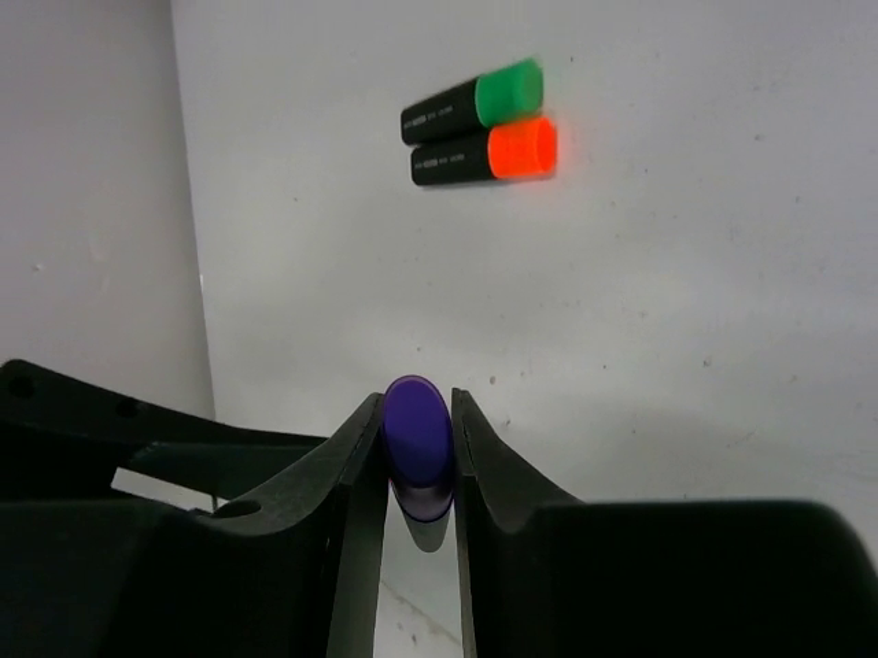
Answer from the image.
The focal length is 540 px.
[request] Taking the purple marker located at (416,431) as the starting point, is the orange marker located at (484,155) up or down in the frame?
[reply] up
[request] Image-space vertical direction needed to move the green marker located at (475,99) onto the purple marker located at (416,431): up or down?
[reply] down
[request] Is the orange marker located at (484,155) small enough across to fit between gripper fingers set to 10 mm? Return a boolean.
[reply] false
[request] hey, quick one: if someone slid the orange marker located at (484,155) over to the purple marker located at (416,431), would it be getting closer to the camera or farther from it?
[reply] closer
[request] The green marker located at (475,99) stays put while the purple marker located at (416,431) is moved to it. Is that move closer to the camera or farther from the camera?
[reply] farther
